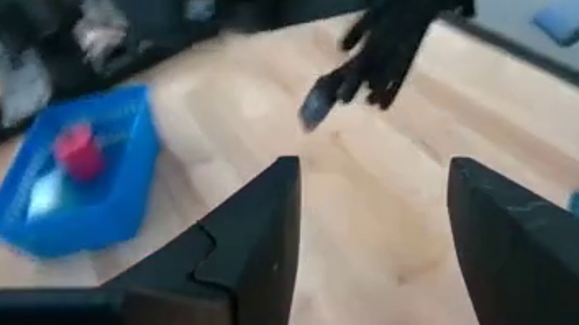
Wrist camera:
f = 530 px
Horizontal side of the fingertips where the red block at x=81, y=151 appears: left
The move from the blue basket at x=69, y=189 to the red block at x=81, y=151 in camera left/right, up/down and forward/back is 0.5 cm to the right, 3.2 cm up and 1.1 cm forward.
